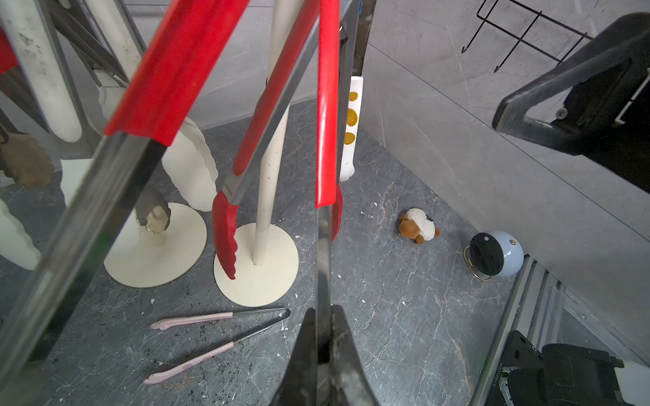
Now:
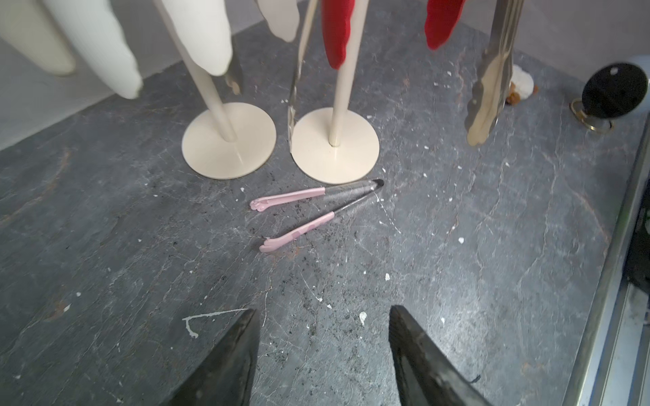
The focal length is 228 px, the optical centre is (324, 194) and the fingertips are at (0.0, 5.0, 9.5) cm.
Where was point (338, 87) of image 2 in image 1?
[259, 217]
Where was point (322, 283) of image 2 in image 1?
out of view
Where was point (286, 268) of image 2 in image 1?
[168, 402]
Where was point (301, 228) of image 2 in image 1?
[194, 360]
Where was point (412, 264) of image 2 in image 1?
out of view
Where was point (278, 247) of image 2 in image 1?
[165, 379]
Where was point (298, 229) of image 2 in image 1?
[192, 361]
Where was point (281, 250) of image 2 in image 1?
[169, 380]
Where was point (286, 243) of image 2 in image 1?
[175, 374]
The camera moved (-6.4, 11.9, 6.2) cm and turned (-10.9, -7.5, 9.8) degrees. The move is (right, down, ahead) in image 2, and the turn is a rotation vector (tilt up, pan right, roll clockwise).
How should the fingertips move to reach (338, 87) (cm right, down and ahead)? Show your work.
Match in image 1: (259, 217)
Lens distortion: small, but non-square pixels can throw off triangulation
Depth by eye ~ 27.1 cm
Right of the camera ~ 1.7 cm
Down from the camera ~ -11.8 cm
Offset = (right, down, depth) - fingertips = (1.7, -11.8, 27.1) - (0.0, 5.0, 9.5) = (1.7, -16.8, 17.6) cm
Between the fingers? no
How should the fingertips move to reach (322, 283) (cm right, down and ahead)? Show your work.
Match in image 1: out of view, so can't triangulate
Depth by eye ~ 26.7 cm
Right of the camera ~ -0.2 cm
Down from the camera ~ 9.8 cm
Offset = (right, down, depth) - fingertips = (-0.2, 9.8, 26.7) - (0.0, 5.0, 9.5) = (-0.2, 4.8, 17.2) cm
Between the fingers? no
